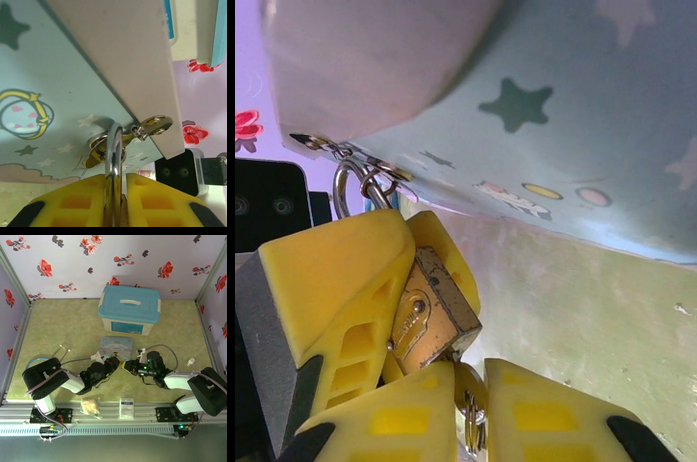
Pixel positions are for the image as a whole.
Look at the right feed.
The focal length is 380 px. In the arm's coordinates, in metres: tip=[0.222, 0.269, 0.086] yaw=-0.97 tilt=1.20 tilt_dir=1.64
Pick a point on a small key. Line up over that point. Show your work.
Small key: at (467, 383)
Spot straight below the gripper: (679, 341)
Offset right in the image ≈ 0.006 m, after correcting for the viewing angle (in raw pixels, the point is left of the landing spot)
Offset up in the image ≈ 0.001 m
Image right, in the arm's axes = (cos(yaw), sin(yaw)) = (cos(-0.97), sin(-0.97)) = (0.565, -0.825)
Image up, in the arm's axes = (-sin(yaw), cos(yaw)) = (0.825, 0.565)
Move = offset right × image right + offset up × image up = 0.006 × (0.565, -0.825) + 0.001 × (0.825, 0.565) = (0.004, -0.004) m
Goal = tip + move = (0.222, 0.269) + (0.004, -0.004) = (0.226, 0.265) m
Distance to move = √(0.004² + (-0.004)²) = 0.006 m
Lined up before the move (within 0.02 m)? 0.006 < 0.02, so yes
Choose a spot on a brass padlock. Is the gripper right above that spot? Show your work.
Brass padlock: at (432, 313)
Spot straight below the gripper: (679, 341)
Offset right in the image ≈ 0.002 m
Offset up in the image ≈ 0.018 m
Image right, in the arm's axes = (cos(yaw), sin(yaw)) = (cos(-0.97), sin(-0.97)) = (0.565, -0.825)
Image up, in the arm's axes = (-sin(yaw), cos(yaw)) = (0.825, 0.565)
Move = offset right × image right + offset up × image up = 0.002 × (0.565, -0.825) + 0.018 × (0.825, 0.565) = (0.016, 0.009) m
Goal = tip + move = (0.222, 0.269) + (0.016, 0.009) = (0.238, 0.278) m
Distance to move = √(0.016² + 0.009²) = 0.018 m
Lined up (within 0.02 m)? 0.018 < 0.02, so yes
